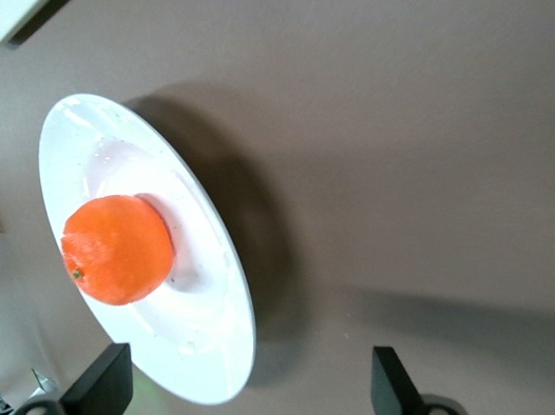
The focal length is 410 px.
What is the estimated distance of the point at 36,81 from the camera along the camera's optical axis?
342mm

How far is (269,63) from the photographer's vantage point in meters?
0.19

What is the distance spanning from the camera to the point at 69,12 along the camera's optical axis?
277mm

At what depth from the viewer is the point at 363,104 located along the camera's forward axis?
0.554 ft

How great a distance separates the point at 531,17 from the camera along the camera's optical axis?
124 millimetres

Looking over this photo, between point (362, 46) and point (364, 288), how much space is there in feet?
0.37

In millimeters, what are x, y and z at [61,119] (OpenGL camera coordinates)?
(-143, 58, -270)

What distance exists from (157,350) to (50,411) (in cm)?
22.2

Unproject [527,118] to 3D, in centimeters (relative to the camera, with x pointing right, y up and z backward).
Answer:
(8.3, 3.0, -13.4)

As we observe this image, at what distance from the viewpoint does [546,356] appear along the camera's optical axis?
0.16 m

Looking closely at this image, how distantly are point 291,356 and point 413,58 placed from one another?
19.1 centimetres

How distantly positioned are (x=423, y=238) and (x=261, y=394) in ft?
0.63

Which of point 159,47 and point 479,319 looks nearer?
point 479,319

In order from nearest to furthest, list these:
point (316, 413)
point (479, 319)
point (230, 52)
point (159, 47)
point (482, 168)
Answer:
point (482, 168), point (479, 319), point (230, 52), point (159, 47), point (316, 413)

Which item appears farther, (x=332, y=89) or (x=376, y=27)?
(x=332, y=89)

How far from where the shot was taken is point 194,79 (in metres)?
0.23

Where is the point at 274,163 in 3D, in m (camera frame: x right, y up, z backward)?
(-0.001, 0.023, -0.211)

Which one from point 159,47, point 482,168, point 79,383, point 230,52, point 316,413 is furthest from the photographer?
point 316,413

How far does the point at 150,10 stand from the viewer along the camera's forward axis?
22.7 centimetres

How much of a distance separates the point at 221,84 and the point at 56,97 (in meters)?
0.19

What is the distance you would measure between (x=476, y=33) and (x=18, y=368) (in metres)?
1.03

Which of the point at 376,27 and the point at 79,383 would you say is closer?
the point at 79,383

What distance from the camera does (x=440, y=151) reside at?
0.512 ft
